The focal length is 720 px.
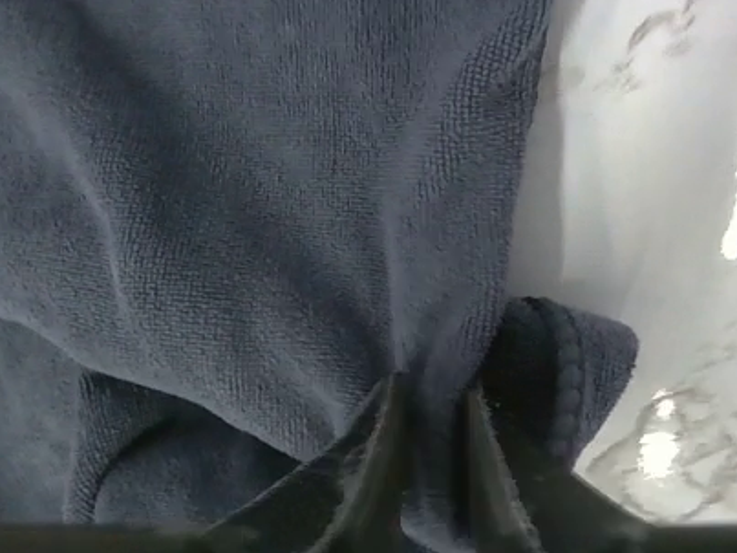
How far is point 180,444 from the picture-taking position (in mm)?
194

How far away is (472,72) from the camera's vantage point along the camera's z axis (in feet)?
0.47

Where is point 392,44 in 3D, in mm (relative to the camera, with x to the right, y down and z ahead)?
(5, -50, 156)

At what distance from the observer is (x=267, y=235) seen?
0.577ft

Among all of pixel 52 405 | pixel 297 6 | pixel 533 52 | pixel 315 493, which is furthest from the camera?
pixel 52 405

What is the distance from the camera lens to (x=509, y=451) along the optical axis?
10.2 centimetres

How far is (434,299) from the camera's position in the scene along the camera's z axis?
0.15 m

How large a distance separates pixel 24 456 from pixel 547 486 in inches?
7.70

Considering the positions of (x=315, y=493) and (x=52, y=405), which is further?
(x=52, y=405)

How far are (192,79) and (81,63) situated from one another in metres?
0.03

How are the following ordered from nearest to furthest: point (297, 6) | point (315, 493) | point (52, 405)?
point (315, 493) → point (297, 6) → point (52, 405)

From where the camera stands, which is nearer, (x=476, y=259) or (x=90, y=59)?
(x=476, y=259)

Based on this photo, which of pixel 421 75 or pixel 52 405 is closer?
pixel 421 75

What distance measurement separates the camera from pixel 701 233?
138 mm

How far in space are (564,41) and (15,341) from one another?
0.18 meters

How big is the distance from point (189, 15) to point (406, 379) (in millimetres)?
99

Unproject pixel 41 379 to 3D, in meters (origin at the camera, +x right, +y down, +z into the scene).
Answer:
(-0.097, 0.031, 0.222)

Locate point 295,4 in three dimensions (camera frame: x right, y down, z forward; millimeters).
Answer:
(-16, -60, 162)

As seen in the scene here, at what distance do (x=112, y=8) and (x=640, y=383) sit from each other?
152mm

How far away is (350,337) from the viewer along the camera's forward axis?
0.563 ft

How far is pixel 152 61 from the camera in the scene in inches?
7.02

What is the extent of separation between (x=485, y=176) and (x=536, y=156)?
0.01 m

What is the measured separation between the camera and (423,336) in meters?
0.15
